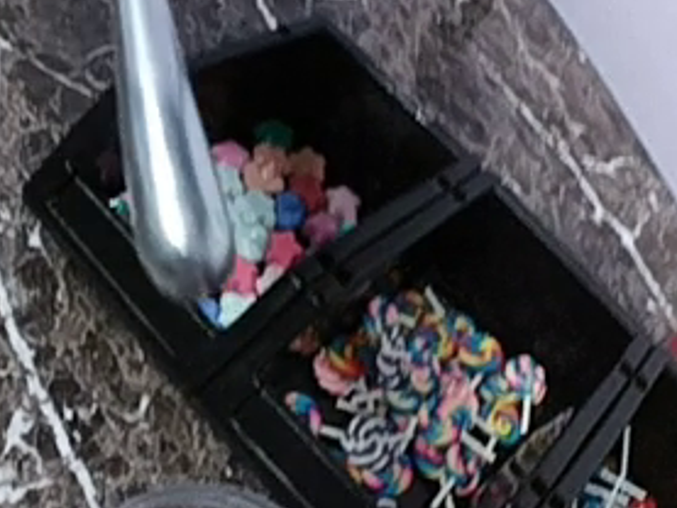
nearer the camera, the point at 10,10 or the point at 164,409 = point at 164,409
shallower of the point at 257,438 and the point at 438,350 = point at 257,438
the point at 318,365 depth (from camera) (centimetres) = 38
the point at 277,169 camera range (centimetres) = 44
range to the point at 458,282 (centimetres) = 43
